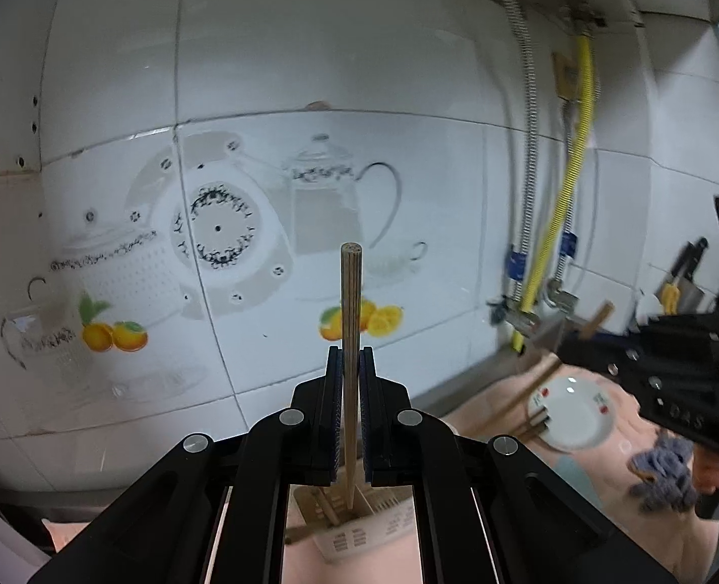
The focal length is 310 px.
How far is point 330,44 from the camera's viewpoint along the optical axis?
0.205 m

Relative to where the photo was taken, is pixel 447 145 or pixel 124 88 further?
pixel 447 145

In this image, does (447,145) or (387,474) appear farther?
(447,145)

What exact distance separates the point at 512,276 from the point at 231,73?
409 millimetres

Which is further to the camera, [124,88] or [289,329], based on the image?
[289,329]

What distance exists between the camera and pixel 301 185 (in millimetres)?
243

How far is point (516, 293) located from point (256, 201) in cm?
36.2

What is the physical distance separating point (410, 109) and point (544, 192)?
0.293 metres

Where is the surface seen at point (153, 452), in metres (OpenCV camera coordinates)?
(-0.225, 0.182, 0.254)

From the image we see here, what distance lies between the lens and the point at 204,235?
218 mm

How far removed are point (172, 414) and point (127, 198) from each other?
0.208m

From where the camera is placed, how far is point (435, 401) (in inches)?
16.29

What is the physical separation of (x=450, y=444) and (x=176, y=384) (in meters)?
0.267

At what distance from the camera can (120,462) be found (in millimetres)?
235

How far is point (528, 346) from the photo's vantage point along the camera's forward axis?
510mm

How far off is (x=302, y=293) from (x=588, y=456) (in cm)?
52.8

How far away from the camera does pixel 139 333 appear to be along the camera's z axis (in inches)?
8.45

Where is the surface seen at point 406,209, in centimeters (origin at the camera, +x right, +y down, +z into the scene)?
(4.8, -8.3, 30.3)

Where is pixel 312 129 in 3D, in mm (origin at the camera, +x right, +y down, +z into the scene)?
(-38, -134, 229)

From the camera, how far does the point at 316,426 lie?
0.081 meters

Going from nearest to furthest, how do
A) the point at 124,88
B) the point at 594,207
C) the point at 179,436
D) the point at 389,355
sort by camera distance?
the point at 124,88
the point at 179,436
the point at 389,355
the point at 594,207

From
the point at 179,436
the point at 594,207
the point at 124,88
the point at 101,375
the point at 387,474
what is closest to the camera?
the point at 387,474

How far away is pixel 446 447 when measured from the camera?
6.9cm
